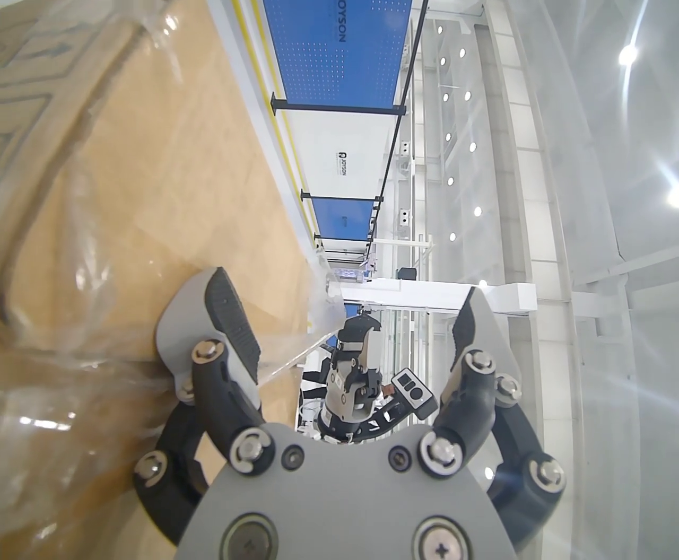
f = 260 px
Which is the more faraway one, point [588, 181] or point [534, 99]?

Point [534, 99]

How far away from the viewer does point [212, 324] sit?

0.3ft

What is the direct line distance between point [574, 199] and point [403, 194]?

11.1ft

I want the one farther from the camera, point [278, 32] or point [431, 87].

Point [431, 87]

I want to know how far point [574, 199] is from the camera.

13.3ft

